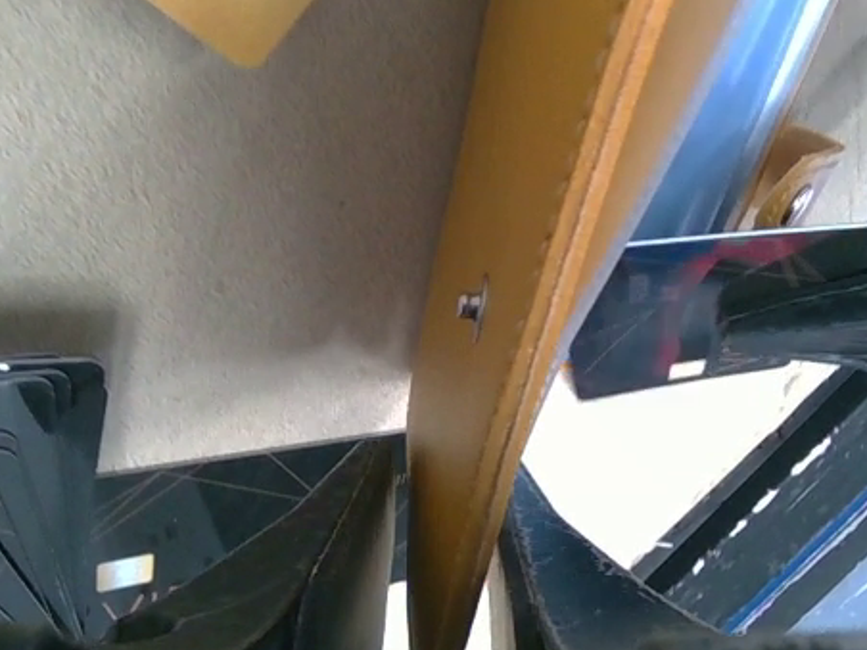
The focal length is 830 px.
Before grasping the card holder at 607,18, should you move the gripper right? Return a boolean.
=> true
